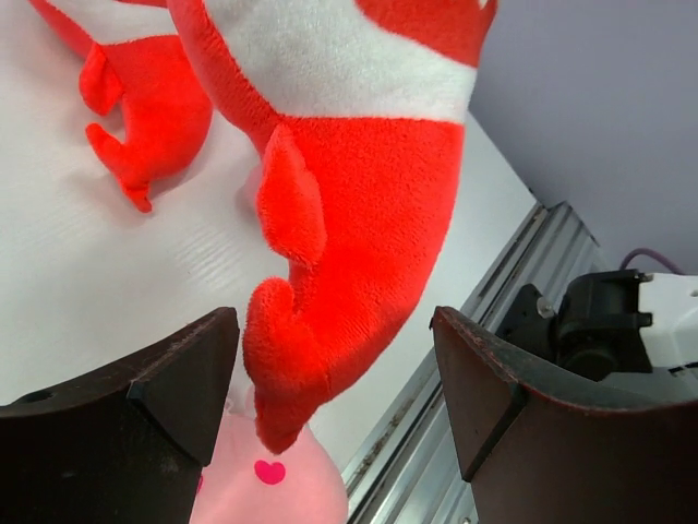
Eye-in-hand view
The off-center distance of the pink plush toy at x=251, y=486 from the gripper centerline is 44 millimeters to the left.
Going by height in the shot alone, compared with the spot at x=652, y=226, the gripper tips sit lower.
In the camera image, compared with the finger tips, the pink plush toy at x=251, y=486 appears lower.
